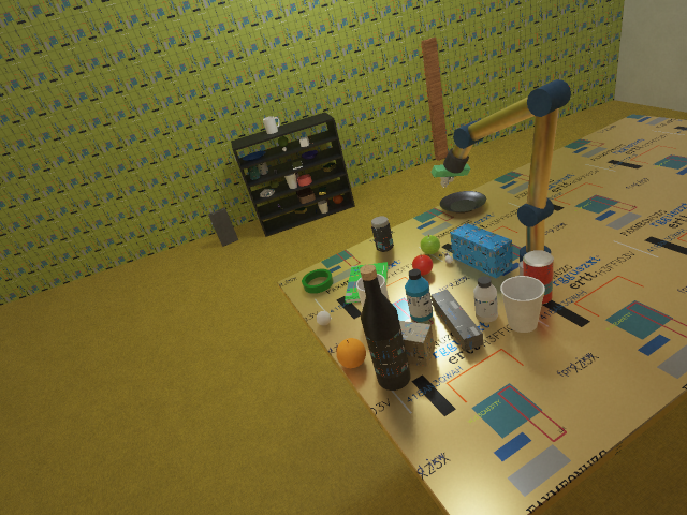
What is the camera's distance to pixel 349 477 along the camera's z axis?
4.895 ft

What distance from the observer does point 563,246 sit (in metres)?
1.206

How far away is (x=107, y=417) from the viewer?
201.8cm

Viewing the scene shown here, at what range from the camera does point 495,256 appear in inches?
43.97

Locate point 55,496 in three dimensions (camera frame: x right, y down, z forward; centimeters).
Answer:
(-117.4, 97.3, 171.3)

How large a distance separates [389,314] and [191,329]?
193.6cm

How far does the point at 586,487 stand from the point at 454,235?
88.3cm

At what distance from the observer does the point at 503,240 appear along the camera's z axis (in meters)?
1.134

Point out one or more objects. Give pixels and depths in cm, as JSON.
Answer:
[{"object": "box", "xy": [482, 250], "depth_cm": 114.8}, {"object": "cup", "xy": [523, 310], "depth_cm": 92.4}, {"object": "plate", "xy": [463, 202], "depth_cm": 155.6}]

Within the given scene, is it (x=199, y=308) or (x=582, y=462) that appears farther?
(x=199, y=308)

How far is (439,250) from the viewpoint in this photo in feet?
4.373

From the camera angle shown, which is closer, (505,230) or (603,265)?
(603,265)

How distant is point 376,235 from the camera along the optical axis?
1.369m

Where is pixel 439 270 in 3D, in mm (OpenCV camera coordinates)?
(284, 40, 1243)

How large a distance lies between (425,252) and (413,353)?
44.3 centimetres

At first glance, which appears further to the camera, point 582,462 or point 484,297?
point 484,297

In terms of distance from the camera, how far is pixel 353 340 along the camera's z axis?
98.7 cm

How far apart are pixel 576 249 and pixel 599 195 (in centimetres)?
33.3
